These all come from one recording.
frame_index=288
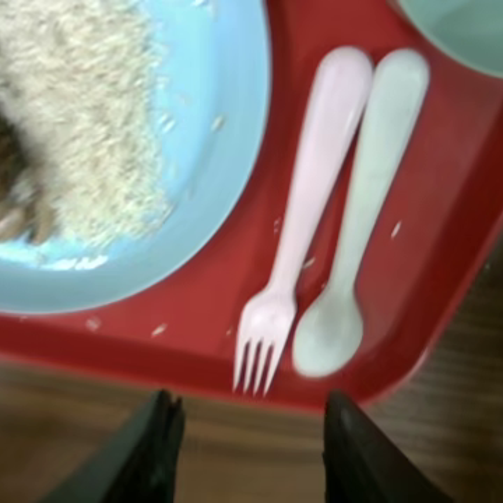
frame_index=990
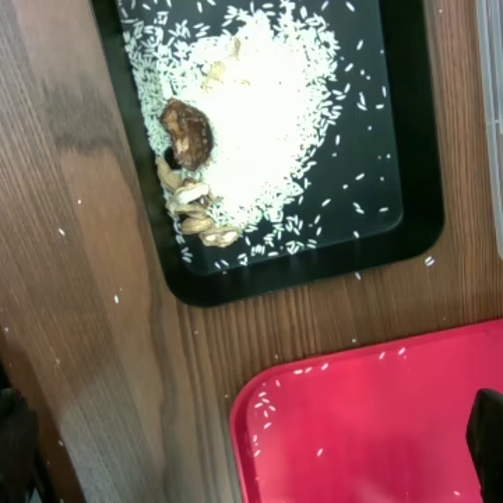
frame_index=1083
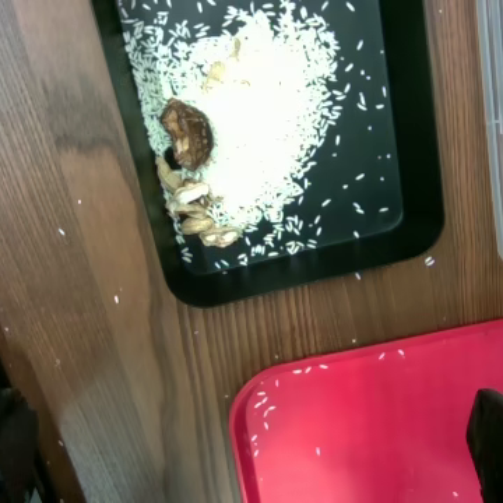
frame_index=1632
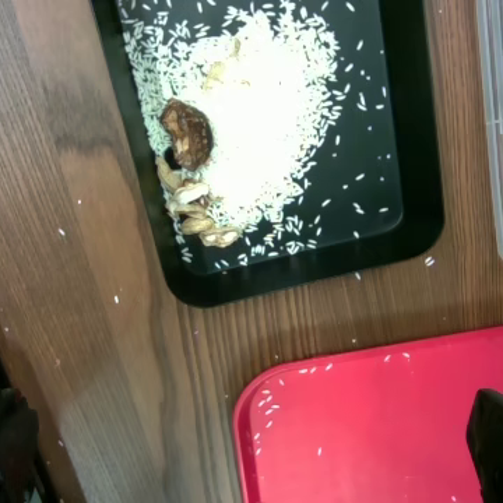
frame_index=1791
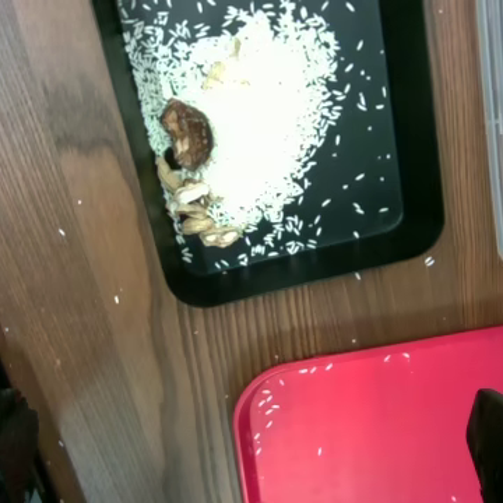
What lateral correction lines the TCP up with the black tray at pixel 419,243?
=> 0.122 m right
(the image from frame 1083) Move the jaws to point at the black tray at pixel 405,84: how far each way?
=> 0.106 m right; 0.039 m up
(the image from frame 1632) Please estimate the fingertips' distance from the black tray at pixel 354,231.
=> 0.261 m
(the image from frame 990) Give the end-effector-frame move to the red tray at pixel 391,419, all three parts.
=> 0.119 m right; 0.225 m down; 0.213 m forward
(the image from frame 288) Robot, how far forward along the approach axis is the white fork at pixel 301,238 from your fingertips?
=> 0.117 m
